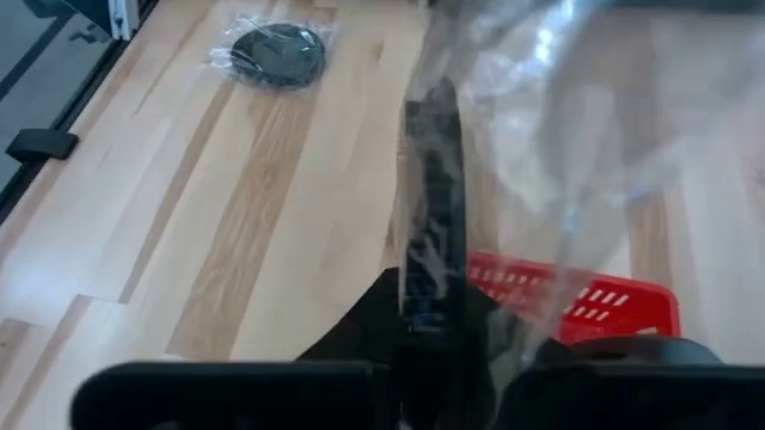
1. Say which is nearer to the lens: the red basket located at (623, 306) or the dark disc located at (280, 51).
the red basket
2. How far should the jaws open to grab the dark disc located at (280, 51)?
9.5 cm
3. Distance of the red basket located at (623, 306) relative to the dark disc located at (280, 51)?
35.8 cm
